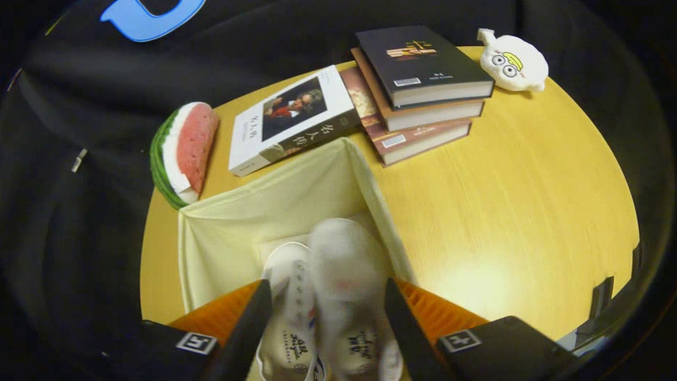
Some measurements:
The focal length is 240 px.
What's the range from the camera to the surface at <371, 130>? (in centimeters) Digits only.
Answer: 36.2
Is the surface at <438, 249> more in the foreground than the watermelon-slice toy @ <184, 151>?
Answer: yes
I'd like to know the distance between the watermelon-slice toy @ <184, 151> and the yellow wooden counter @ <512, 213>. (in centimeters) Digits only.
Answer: 61.6
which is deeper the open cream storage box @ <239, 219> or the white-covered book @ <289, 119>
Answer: white-covered book
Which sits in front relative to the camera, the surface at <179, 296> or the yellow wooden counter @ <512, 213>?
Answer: yellow wooden counter @ <512, 213>
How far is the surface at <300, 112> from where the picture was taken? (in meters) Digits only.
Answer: 0.398
